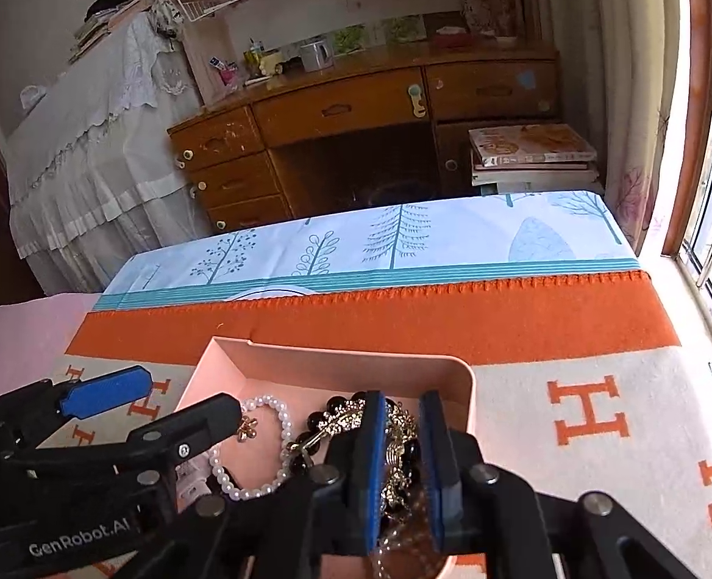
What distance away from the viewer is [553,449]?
172 millimetres

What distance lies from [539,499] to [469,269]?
0.249m

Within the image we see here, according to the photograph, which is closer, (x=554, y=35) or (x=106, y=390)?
(x=106, y=390)

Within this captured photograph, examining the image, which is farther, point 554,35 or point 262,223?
point 262,223

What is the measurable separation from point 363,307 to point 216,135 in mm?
998

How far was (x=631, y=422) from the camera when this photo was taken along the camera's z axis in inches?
6.44

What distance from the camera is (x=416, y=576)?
14.2 centimetres

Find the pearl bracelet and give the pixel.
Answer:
(253, 487)

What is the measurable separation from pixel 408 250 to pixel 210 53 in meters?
1.374

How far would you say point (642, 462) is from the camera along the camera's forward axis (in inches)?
5.67

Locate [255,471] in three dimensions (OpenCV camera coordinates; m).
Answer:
(-0.067, 0.115, 0.213)

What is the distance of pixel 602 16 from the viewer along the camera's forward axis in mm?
395

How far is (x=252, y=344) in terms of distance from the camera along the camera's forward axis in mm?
232

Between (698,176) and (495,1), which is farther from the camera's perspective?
(495,1)

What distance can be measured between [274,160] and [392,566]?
3.651 ft

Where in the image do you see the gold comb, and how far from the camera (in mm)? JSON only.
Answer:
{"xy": [338, 420], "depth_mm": 208}

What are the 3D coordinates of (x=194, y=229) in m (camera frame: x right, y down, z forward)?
(-0.628, -0.234, 1.338)

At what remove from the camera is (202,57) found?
44.90 inches

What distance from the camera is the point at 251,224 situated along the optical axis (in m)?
1.268
